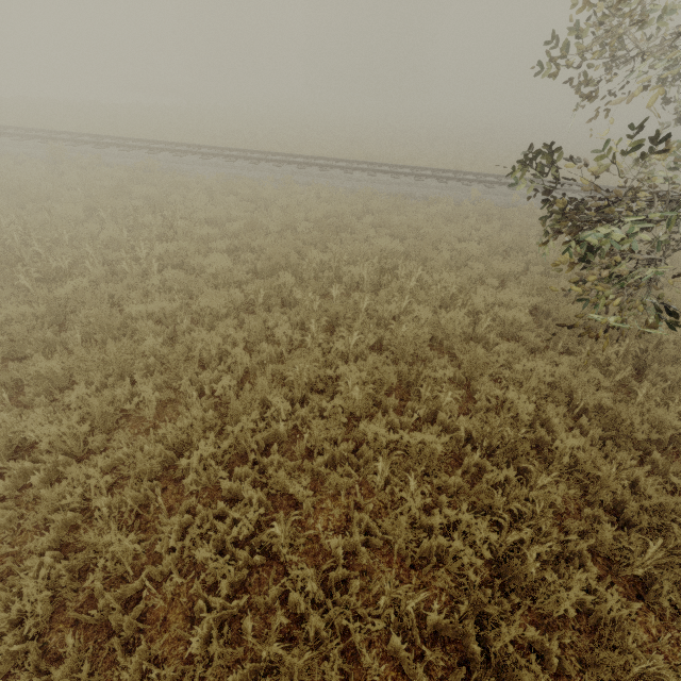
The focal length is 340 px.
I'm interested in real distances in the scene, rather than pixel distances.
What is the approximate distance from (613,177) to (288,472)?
88.1 ft

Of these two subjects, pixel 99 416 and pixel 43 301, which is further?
pixel 43 301

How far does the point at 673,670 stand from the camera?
3.29 m

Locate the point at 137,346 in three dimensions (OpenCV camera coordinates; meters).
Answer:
(-3.31, 0.10, 5.56)

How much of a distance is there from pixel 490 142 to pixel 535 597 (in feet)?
113

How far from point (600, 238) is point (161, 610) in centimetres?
727

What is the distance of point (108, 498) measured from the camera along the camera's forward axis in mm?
3893

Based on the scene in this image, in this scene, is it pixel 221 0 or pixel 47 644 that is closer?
pixel 47 644

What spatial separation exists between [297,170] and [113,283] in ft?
34.1

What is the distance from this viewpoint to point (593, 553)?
4074mm

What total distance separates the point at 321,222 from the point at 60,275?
21.9ft

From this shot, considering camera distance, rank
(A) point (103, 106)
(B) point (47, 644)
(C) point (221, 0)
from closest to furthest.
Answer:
(B) point (47, 644), (A) point (103, 106), (C) point (221, 0)

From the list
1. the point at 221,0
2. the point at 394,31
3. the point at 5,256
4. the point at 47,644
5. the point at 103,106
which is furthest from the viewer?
the point at 221,0

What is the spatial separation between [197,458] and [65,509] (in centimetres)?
163

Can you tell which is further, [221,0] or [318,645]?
[221,0]

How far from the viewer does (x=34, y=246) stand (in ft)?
27.2

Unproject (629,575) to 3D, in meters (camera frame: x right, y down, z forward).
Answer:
(3.20, 2.60, 3.77)

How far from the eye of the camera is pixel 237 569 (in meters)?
3.49
